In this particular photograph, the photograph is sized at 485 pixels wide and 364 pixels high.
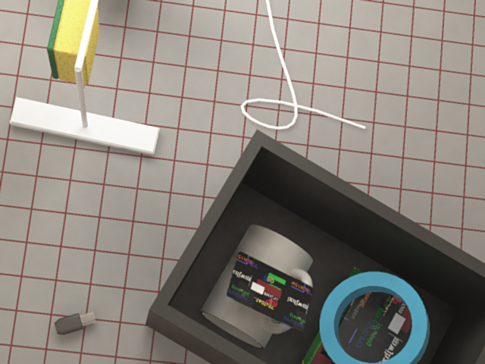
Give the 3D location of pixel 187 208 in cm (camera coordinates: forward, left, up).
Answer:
(117.0, 6.0, -3.0)

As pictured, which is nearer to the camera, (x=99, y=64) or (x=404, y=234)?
(x=404, y=234)

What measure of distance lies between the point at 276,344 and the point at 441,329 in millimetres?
184

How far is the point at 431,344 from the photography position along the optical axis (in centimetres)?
116.5

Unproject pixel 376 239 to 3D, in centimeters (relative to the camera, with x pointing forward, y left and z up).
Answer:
(109.6, -13.8, -5.9)

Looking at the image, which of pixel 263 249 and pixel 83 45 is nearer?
pixel 83 45

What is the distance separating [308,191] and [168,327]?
0.195m

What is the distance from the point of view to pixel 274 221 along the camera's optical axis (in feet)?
3.854

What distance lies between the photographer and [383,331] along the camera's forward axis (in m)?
1.070

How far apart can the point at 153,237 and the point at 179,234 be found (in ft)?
0.093

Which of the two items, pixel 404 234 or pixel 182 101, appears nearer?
pixel 404 234

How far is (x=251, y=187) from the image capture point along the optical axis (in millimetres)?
1176

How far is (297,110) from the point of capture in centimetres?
120.5

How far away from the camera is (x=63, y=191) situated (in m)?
1.159

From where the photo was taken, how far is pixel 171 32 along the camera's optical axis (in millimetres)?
1211

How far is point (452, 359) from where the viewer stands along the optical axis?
1.083 meters

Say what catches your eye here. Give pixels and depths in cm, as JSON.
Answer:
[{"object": "plug", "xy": [73, 323], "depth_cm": 111.8}, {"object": "sponge", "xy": [71, 40], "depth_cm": 99.2}]

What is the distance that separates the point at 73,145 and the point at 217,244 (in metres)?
0.192
